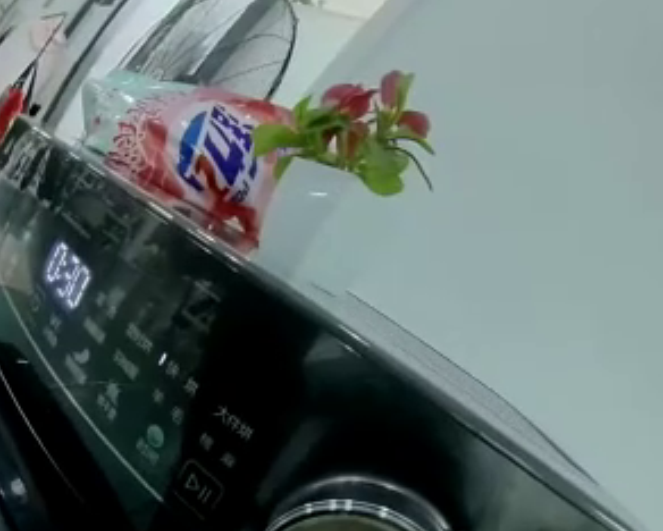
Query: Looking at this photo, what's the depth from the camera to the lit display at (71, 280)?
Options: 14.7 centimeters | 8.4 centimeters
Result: 14.7 centimeters
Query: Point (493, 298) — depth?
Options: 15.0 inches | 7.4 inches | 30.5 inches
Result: 30.5 inches
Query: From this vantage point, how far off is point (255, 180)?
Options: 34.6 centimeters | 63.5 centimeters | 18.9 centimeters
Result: 34.6 centimeters
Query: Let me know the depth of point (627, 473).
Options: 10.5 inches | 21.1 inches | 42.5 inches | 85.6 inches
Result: 21.1 inches
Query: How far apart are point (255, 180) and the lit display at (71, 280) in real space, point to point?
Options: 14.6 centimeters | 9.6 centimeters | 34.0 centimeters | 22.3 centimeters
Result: 22.3 centimeters
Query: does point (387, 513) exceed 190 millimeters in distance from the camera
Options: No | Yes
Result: No
